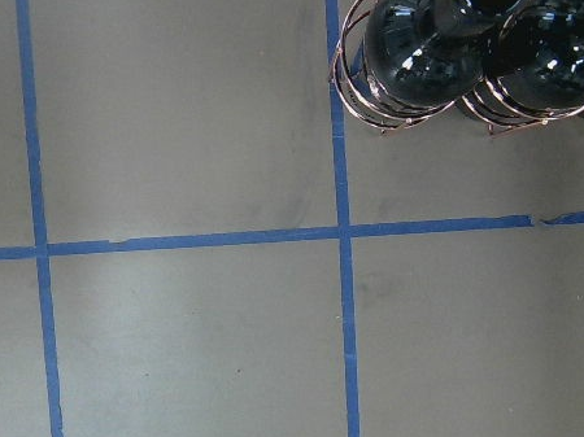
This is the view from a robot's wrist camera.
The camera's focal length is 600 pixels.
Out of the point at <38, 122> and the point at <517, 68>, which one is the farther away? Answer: the point at <38, 122>
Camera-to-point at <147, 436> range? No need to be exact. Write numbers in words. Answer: four hundred ninety-four millimetres
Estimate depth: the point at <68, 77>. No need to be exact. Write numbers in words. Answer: four hundred eighty-four millimetres
